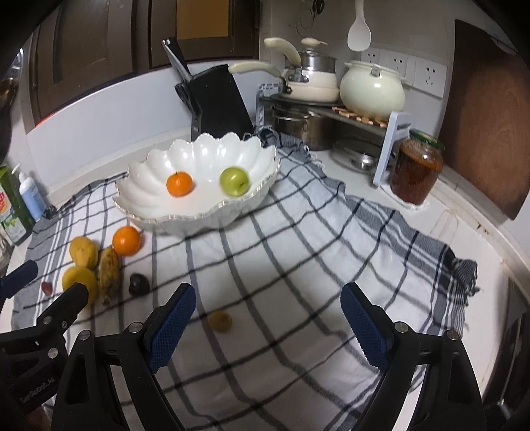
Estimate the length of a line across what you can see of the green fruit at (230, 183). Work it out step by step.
Actual size ≈ 4.6 cm
Edge pixels: (222, 189), (246, 174)
Size in the image = √((246 - 222)² + (189 - 174)²) = 28 px
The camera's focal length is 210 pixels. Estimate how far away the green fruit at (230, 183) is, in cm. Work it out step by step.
Distance = focal length × actual size / size in the image = 210 × 4.6 / 28 = 34.5 cm
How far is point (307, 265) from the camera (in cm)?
25.2
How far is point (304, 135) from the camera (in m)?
0.49
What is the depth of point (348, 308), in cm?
9.4
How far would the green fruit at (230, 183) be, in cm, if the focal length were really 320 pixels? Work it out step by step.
Distance = focal length × actual size / size in the image = 320 × 4.6 / 28 = 52.6 cm
